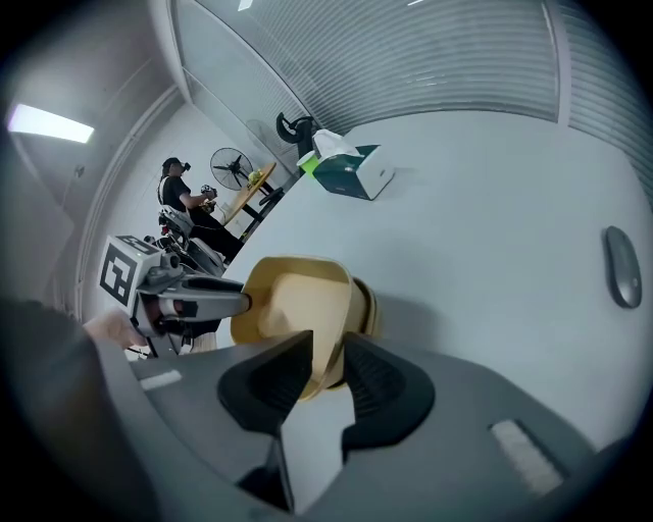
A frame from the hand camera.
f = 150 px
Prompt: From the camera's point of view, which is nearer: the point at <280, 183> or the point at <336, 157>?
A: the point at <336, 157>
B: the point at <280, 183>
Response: A

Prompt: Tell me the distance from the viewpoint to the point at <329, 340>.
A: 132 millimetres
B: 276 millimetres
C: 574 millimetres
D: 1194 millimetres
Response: A

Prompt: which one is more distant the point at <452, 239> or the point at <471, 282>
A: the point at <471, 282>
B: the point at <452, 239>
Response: B

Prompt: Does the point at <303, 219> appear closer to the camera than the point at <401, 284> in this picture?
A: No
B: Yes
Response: A

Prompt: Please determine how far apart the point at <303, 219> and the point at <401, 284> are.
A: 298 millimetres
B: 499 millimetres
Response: A

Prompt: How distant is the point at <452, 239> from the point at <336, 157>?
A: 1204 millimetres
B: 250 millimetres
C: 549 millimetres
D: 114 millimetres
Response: B

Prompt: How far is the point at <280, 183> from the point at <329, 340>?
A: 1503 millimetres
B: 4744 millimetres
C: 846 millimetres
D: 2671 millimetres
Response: D

